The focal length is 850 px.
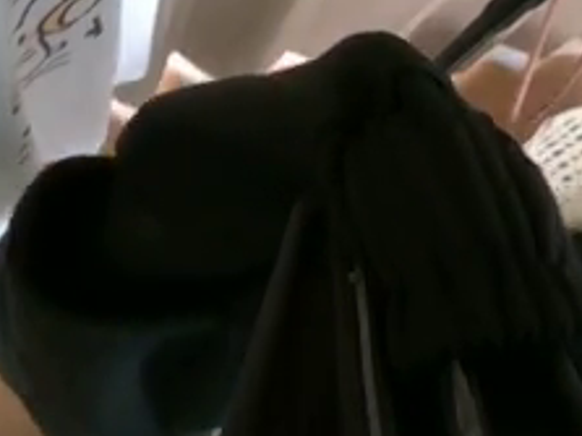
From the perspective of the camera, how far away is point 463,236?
10.1 centimetres

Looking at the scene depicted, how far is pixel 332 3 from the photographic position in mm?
1270

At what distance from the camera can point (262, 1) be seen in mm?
1090

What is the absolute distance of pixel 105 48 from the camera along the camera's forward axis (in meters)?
0.734
